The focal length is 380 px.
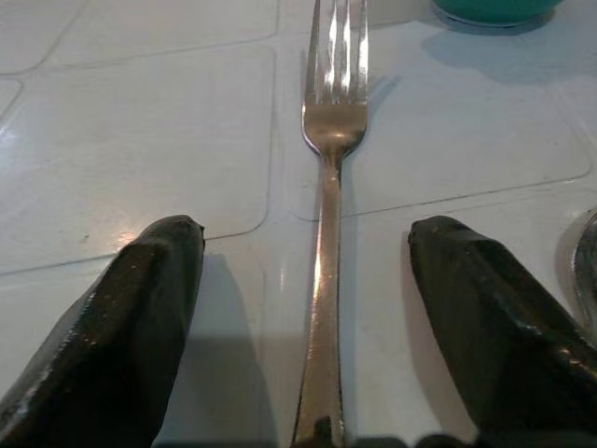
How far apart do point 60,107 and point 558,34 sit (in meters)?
0.24

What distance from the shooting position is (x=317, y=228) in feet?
0.39

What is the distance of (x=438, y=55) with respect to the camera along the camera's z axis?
180 millimetres

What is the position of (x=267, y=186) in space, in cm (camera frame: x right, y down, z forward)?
(-1.0, -1.1, 13.2)

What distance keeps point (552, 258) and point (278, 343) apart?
0.268ft

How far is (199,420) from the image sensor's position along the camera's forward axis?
0.09 m

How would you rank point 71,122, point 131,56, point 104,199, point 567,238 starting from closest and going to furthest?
point 567,238 < point 104,199 < point 71,122 < point 131,56

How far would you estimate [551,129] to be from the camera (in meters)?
0.14

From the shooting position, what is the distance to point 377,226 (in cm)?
11.8

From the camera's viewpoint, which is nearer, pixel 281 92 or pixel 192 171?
pixel 192 171

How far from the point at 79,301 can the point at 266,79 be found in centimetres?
13.8

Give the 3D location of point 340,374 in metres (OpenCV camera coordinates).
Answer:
(0.010, 0.037, 0.090)

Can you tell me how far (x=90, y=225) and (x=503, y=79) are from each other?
0.18 m

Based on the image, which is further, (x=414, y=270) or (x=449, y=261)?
(x=414, y=270)

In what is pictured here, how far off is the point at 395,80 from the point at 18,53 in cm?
20.3

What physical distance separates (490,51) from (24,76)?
232 mm

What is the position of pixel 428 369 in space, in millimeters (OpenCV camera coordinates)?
(31, 36, 90)

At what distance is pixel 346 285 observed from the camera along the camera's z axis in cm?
10.5

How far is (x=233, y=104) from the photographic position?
0.17m

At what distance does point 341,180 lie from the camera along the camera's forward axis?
0.13 meters

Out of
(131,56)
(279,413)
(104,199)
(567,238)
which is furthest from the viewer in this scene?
(131,56)

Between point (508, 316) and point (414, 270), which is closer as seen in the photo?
point (508, 316)

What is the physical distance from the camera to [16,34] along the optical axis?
221 mm
